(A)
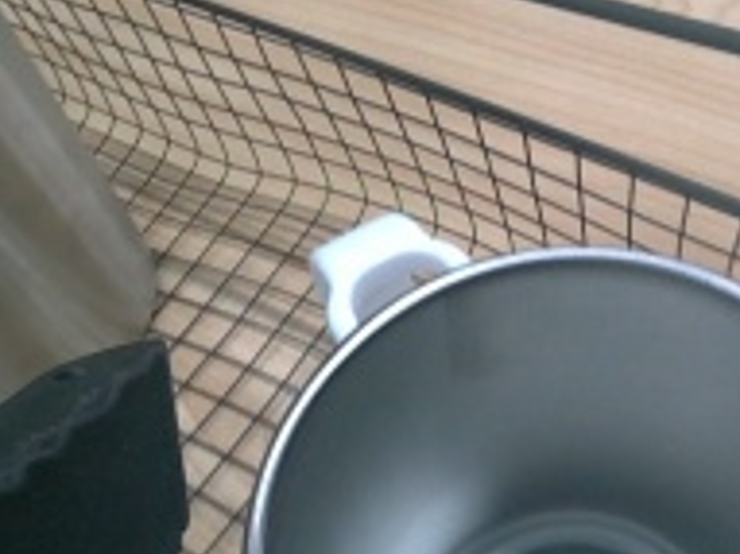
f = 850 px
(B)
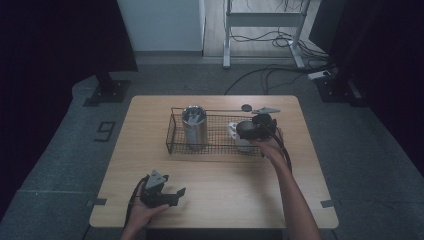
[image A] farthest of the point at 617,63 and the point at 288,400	The point at 617,63.
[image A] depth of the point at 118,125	0.332 meters.
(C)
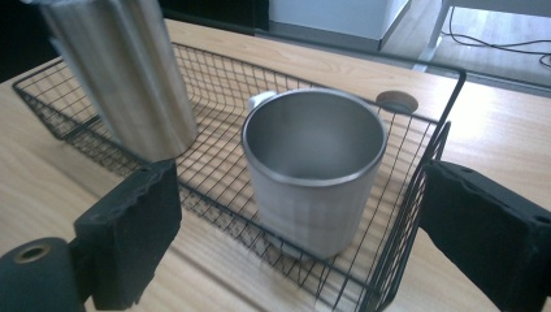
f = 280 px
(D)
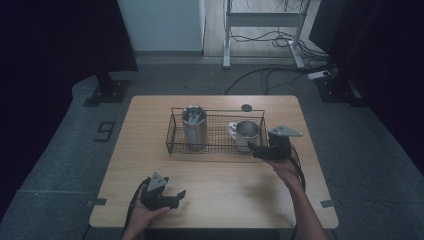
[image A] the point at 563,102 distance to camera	0.301 meters.
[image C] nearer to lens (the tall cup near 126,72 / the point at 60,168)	The tall cup near 126,72.
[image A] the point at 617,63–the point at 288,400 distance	0.176 meters.
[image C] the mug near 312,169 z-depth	0.241 meters.
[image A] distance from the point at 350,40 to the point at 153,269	0.128 meters.
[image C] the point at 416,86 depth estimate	0.376 meters.
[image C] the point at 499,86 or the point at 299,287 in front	The point at 299,287.
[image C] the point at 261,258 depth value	0.225 meters.
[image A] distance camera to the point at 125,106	0.337 meters.
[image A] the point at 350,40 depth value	0.343 meters.
